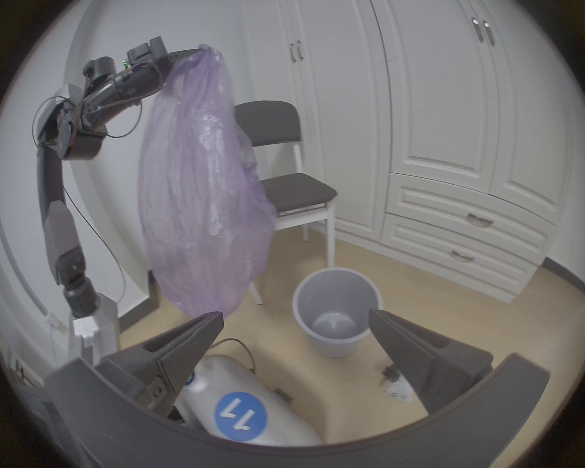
Between pixel (x=401, y=211) and pixel (x=365, y=123), the lens is nearest to pixel (x=365, y=123).
In this image, the depth of pixel (x=433, y=235) is roughly 21.2 inches.
The depth of pixel (x=284, y=338) exceeds that of pixel (x=416, y=331) by 18.4 inches.
